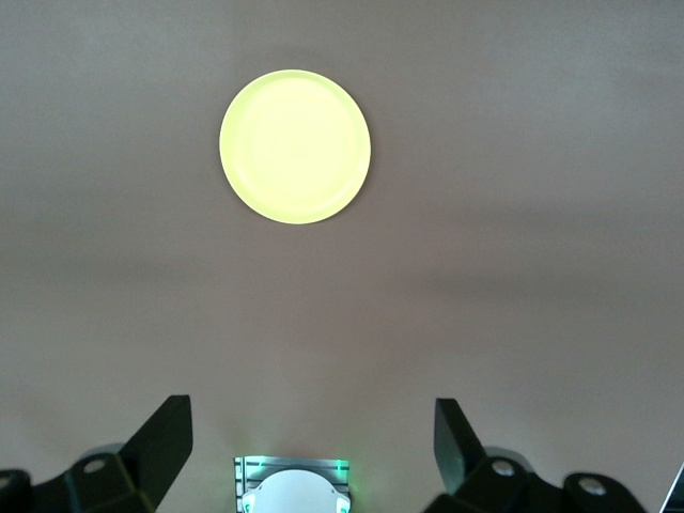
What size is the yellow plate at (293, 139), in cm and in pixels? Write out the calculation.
True span ~ 18.5 cm
Edges: (294, 70), (294, 222)
Span in the image = 222 - 70 = 152 px
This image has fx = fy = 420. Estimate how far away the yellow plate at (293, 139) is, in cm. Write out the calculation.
Depth = focal length * true span / span in the image = 420 * 18.5 / 152 = 51.1 cm
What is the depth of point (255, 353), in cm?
62.6
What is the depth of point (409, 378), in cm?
64.3
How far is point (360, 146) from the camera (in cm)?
51.4
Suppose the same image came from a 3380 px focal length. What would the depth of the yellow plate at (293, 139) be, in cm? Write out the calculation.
Depth = focal length * true span / span in the image = 3380 * 18.5 / 152 = 411.4 cm
